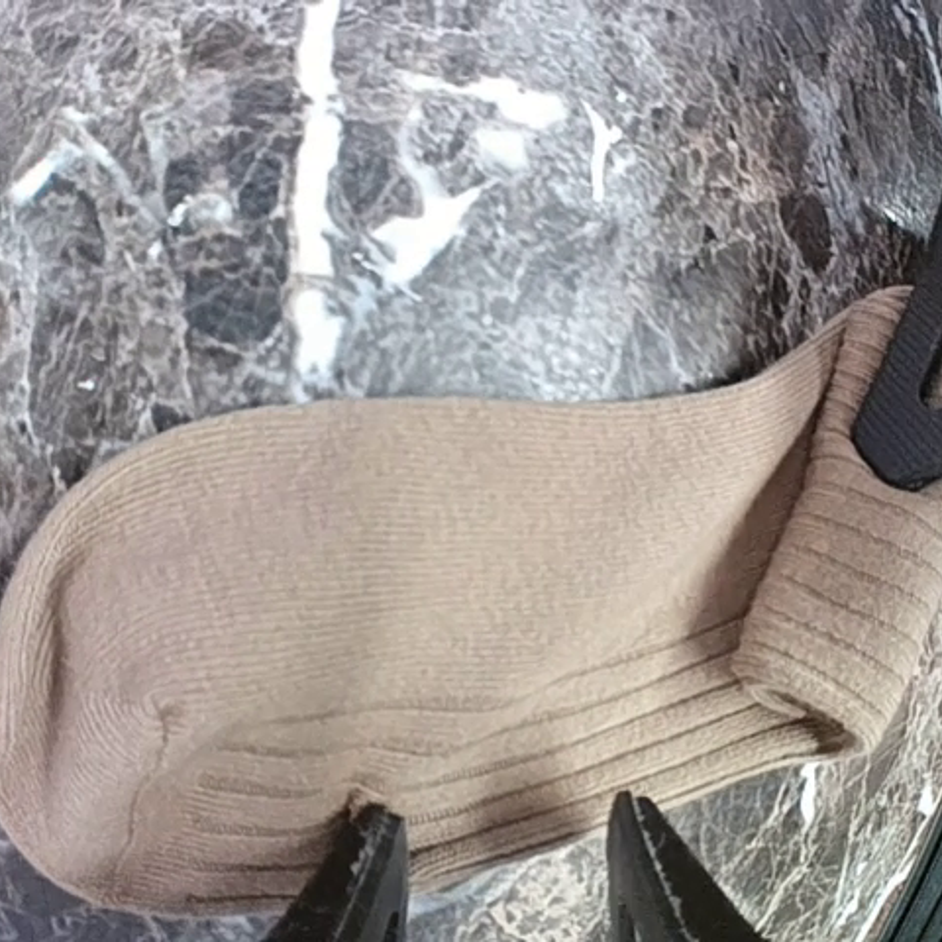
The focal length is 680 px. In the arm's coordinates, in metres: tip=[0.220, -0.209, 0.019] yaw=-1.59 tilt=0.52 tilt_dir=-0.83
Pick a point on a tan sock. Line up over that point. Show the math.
Tan sock: at (475, 617)
Going straight down, the gripper lands at: (491, 810)
Gap right in the picture ≈ -0.003 m
Gap up in the picture ≈ 0.034 m
Picture right, in the arm's axes = (cos(yaw), sin(yaw)) = (cos(-1.59), sin(-1.59)) = (-0.019, -1.000)
Picture up, in the arm's axes = (-sin(yaw), cos(yaw)) = (1.000, -0.019)
Move = gap right * picture right + gap up * picture up = -0.003 * (-0.019, -1.000) + 0.034 * (1.000, -0.019) = (0.034, 0.002) m
New position = tip + move = (0.220, -0.209) + (0.034, 0.002) = (0.254, -0.207) m
Length of the move = sqrt(0.034^2 + 0.002^2) = 0.034 m
Lined up to begin with (within 0.02 m)? 0.034 >= 0.02, so no
